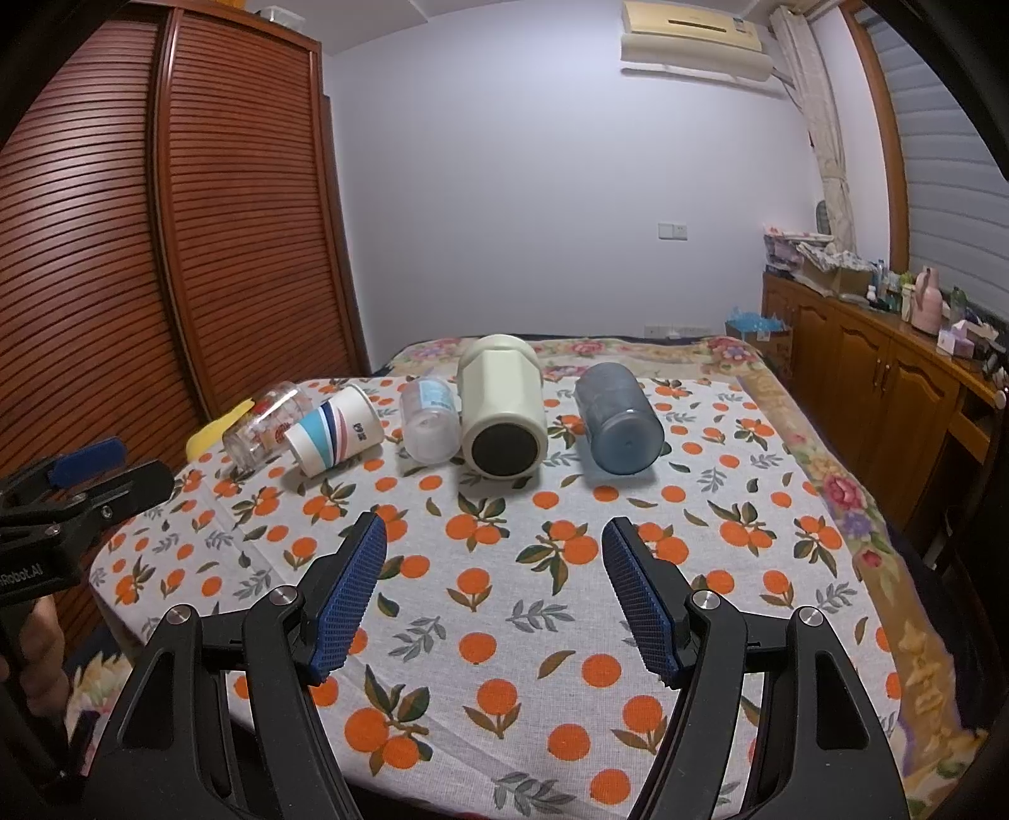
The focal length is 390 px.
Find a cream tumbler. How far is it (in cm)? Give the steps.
Position in the image: (499, 380)
Edge pixels: (461, 410), (542, 403)
Apparent size = sqrt((542 - 461)^2 + (410 - 403)^2) = 81 px
Physical size ≈ 6.7 cm
Distance from the camera = focal length * physical size / apparent size = 390 * 6.7 / 81 = 32.3 cm
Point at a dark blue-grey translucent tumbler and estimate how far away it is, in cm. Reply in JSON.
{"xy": [625, 431], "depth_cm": 29.4}
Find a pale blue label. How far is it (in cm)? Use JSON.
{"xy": [436, 394], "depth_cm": 36.6}
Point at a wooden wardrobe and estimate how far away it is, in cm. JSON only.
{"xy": [176, 272], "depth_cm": 63.2}
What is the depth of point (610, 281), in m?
2.072
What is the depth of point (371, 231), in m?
2.185
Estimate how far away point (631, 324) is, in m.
2.165
